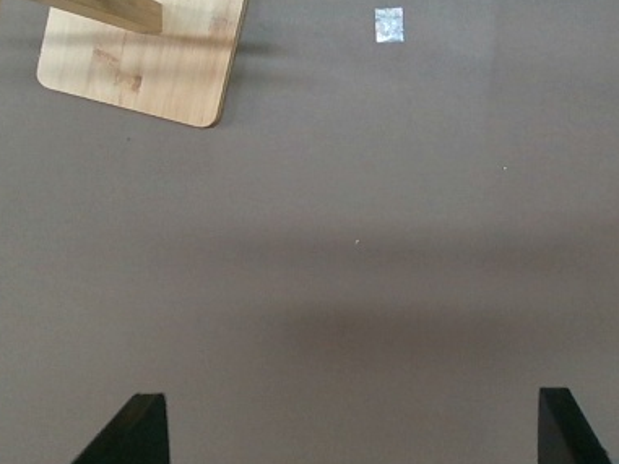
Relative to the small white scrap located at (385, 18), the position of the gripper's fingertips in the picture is lower.
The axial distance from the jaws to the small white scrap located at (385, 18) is 40 cm.
